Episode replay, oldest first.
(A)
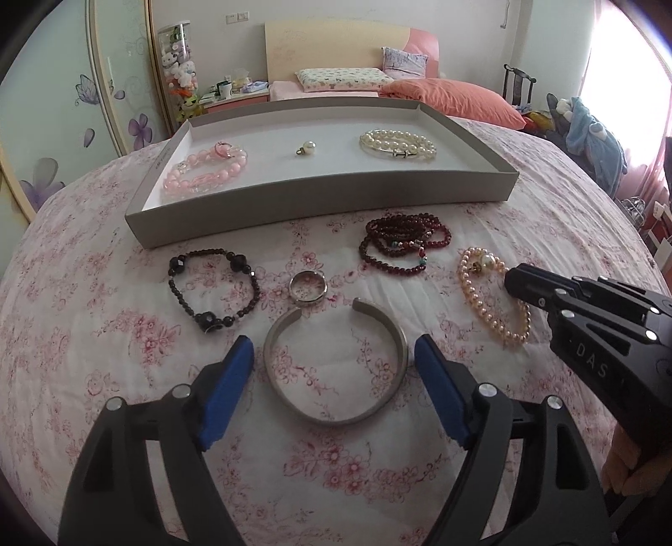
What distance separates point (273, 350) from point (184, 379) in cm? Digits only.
5.0

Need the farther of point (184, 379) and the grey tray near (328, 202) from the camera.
grey tray near (328, 202)

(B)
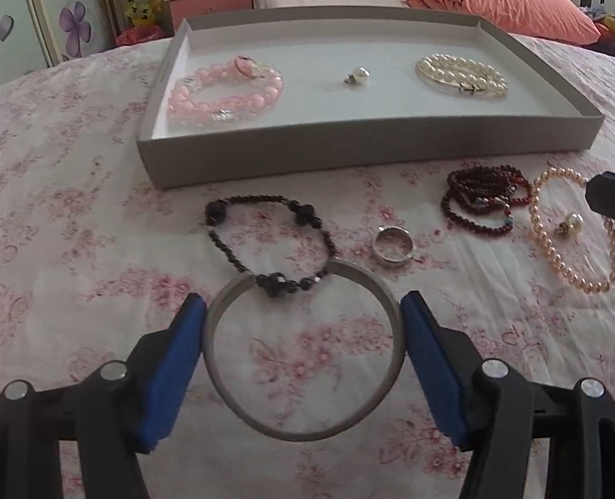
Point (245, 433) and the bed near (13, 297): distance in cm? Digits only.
14.1

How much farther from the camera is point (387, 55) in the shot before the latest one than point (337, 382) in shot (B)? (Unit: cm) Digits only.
133.1

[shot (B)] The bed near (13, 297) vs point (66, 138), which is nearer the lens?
bed near (13, 297)

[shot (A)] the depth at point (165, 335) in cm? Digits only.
11.9

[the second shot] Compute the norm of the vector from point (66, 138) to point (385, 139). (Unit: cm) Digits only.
23.3

